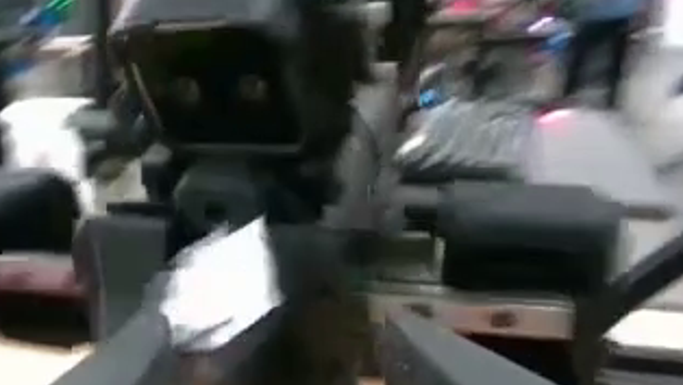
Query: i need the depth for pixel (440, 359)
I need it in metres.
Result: Estimated at 0.089 m.
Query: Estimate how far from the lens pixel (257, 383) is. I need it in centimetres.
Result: Looks like 15.9 cm.
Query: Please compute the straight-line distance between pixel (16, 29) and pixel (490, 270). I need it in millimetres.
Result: Roughly 4616 mm.
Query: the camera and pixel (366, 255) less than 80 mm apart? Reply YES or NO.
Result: NO.
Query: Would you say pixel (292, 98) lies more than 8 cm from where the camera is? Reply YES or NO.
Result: YES.
